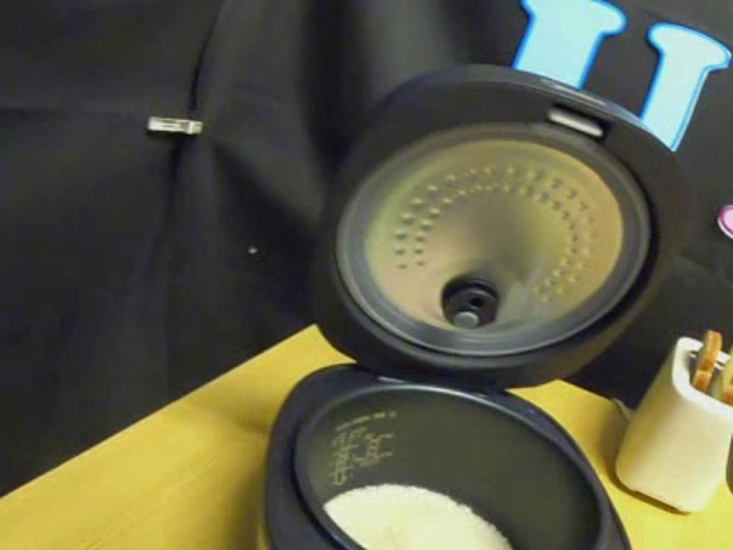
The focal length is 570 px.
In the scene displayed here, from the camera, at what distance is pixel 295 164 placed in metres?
0.95

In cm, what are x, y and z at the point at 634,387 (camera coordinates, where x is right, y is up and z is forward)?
(43.2, -20.6, 81.2)

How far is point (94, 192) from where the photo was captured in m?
0.82

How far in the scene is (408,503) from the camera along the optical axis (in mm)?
407

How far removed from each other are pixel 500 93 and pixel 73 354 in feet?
2.91

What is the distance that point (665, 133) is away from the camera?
28.62 inches

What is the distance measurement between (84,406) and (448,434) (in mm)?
806

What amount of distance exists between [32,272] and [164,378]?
1.374 ft

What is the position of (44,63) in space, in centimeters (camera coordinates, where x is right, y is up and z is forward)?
(-46.3, 33.6, 63.0)

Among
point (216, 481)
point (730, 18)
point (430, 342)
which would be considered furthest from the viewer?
point (730, 18)

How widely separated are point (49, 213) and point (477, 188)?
2.288ft

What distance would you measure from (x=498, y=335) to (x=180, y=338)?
31.34 inches

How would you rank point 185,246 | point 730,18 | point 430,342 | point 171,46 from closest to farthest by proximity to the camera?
1. point 430,342
2. point 730,18
3. point 171,46
4. point 185,246

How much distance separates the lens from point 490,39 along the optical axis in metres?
0.80

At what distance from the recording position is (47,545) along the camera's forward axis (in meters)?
0.33

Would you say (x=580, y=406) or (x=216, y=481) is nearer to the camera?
(x=216, y=481)

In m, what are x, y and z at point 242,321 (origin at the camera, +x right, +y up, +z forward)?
(-0.236, -0.095, 1.033)

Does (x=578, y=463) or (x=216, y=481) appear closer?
(x=578, y=463)

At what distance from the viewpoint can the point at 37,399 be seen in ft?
2.68

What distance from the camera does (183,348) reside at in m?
1.04

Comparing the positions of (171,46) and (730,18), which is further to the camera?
(171,46)

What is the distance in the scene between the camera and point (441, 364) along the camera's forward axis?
0.41m

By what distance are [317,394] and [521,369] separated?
15.7 cm
